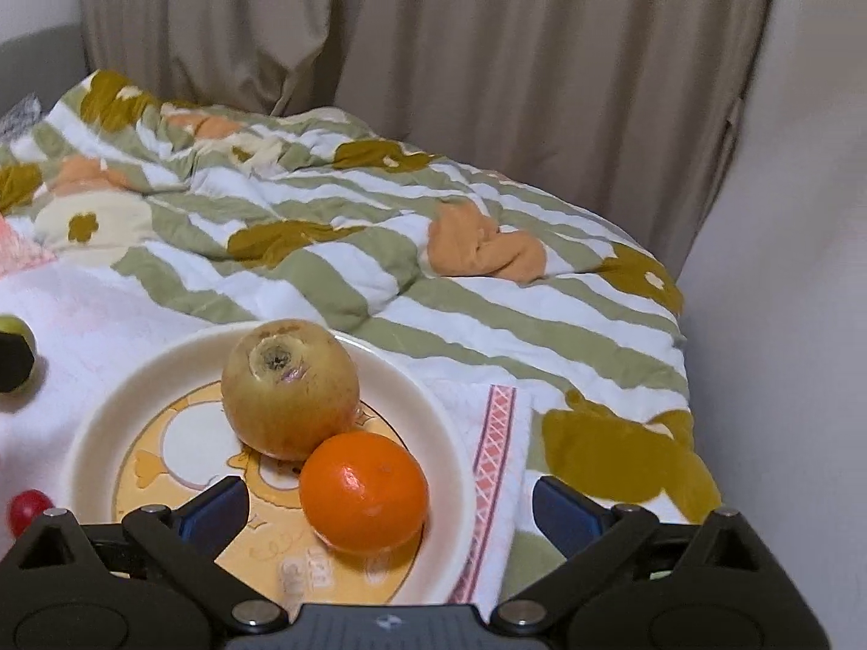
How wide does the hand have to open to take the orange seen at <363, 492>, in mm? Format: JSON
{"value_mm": 54}

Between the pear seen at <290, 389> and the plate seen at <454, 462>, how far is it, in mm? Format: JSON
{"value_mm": 86}

